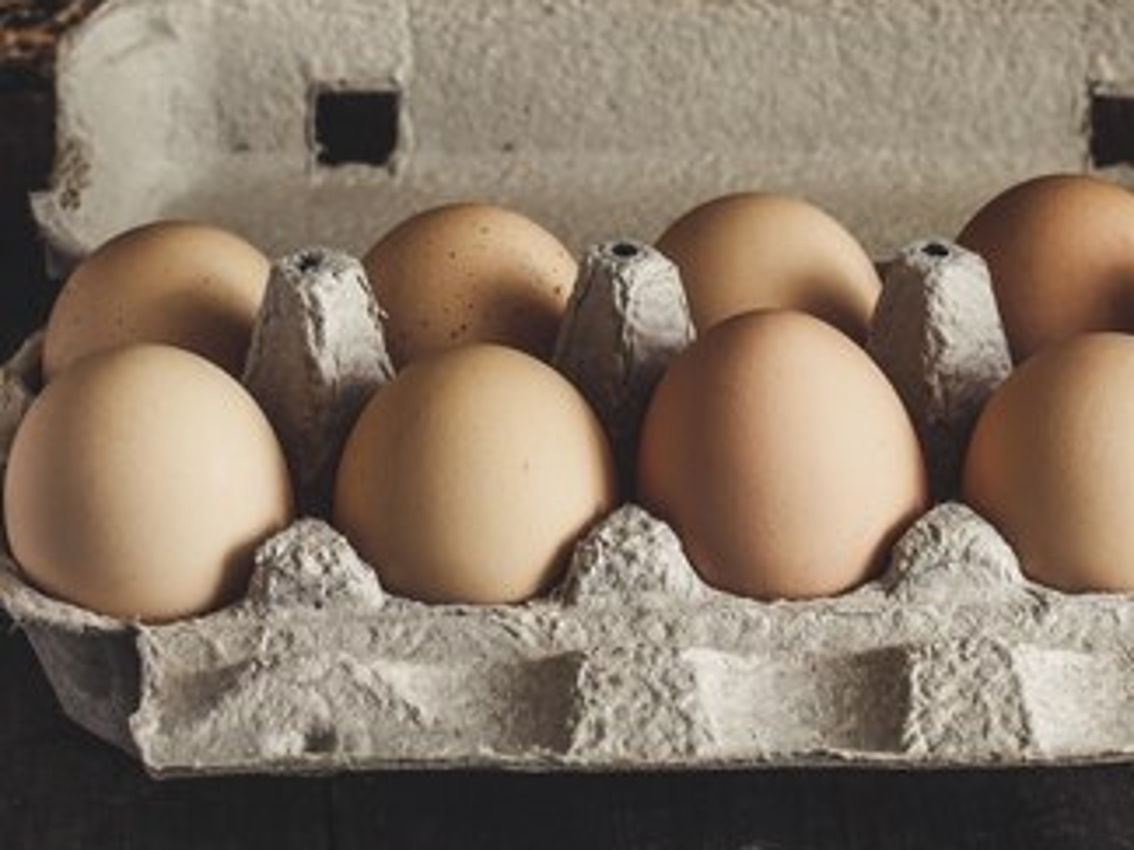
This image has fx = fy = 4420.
the brown egg at (782,456) depth estimate (inches)	26.9
camera-to-spot at (799,271) distance (inches)	29.2
camera proximity the spot at (530,404) vs the spot at (292,187)	spot at (530,404)
the brown egg at (782,456) to the spot at (292,187) straight line (inches)	7.6
viewer distance to the spot at (565,638) (inches)	26.7
